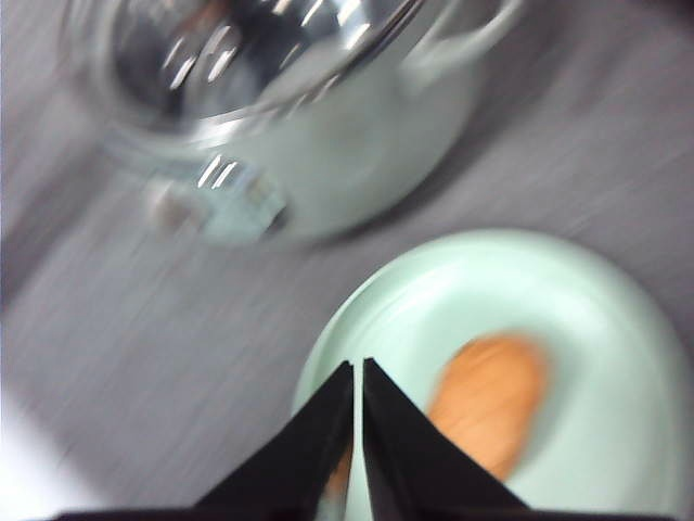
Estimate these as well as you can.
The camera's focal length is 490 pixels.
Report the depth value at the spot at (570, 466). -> Roughly 257 mm from the viewpoint.
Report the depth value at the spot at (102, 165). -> Roughly 458 mm from the viewpoint.
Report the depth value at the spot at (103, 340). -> Roughly 381 mm from the viewpoint.
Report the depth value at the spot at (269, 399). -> Roughly 324 mm from the viewpoint.
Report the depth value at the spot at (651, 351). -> Roughly 251 mm from the viewpoint.
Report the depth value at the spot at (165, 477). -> Roughly 324 mm from the viewpoint.
